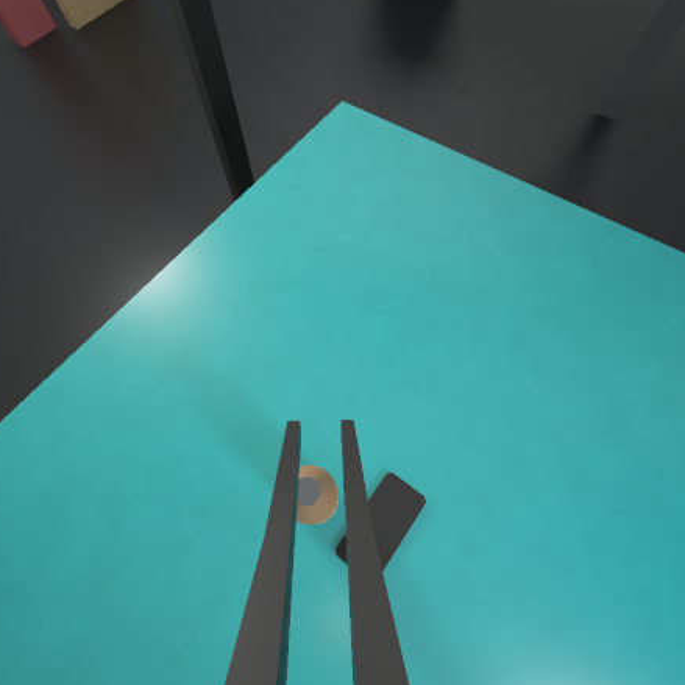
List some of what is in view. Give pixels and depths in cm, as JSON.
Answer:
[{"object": "bottle", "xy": [312, 495], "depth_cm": 41.6}, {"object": "phone", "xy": [389, 517], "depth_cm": 57.1}]

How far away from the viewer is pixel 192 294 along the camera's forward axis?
2.427 ft

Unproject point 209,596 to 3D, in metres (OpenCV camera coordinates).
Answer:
(-0.193, 0.365, 0.526)

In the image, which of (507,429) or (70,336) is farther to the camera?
(70,336)

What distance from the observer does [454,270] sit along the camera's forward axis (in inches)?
30.30

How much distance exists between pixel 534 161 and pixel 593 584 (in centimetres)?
191.3

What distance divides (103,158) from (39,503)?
1990 mm

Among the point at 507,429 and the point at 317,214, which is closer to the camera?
the point at 507,429

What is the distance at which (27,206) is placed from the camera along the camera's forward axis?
5.918ft

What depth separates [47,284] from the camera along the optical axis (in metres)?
1.614

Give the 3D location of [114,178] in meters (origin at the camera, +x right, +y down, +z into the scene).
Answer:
(-1.159, -0.826, 1.885)

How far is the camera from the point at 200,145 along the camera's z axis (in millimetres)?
1984

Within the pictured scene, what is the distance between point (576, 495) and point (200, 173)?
1.994 meters

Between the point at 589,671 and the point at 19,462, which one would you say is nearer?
the point at 589,671

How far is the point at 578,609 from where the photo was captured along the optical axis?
53.7 cm

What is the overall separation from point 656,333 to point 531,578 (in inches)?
18.74

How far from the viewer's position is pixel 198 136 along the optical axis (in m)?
2.014

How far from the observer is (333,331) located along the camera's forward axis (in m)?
0.710
